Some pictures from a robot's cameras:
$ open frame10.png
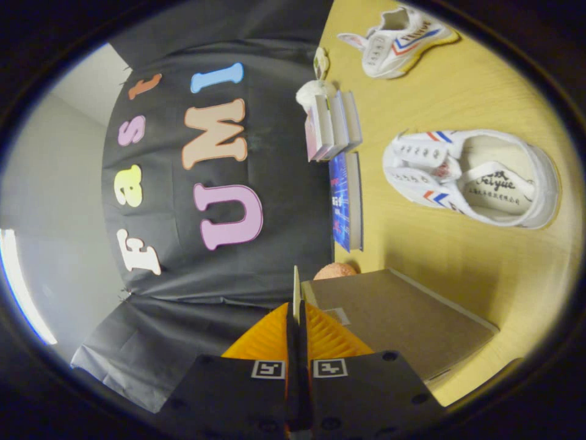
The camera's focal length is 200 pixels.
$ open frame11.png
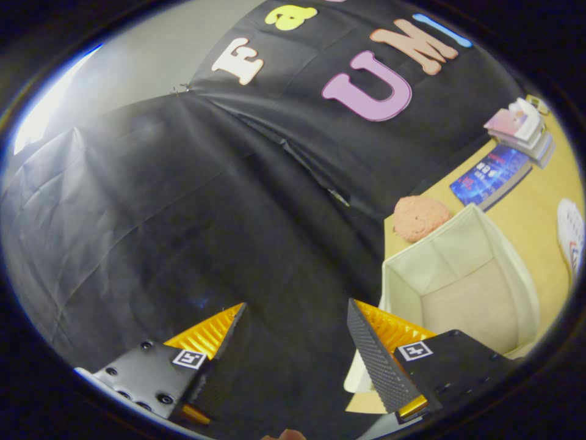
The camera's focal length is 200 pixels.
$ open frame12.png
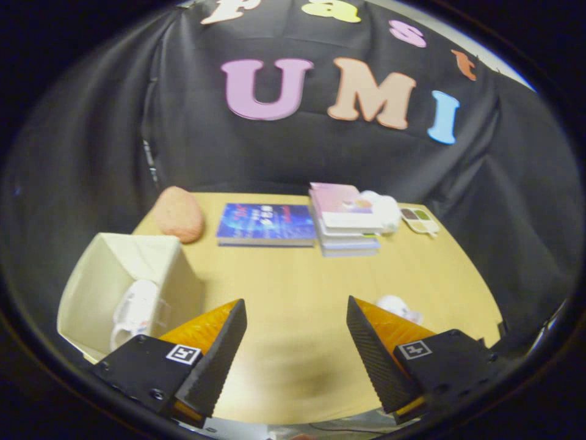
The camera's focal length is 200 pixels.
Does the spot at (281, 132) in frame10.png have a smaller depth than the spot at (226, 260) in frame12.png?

no

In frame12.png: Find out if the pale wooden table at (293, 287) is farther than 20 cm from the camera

yes

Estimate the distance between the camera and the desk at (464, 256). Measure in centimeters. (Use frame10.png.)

15.5 cm

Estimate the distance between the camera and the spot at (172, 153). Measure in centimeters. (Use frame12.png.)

70.6 cm

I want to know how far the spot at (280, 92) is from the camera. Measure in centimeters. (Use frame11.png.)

72.6 cm

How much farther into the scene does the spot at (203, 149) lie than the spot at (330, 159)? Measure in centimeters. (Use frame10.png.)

23.6 cm

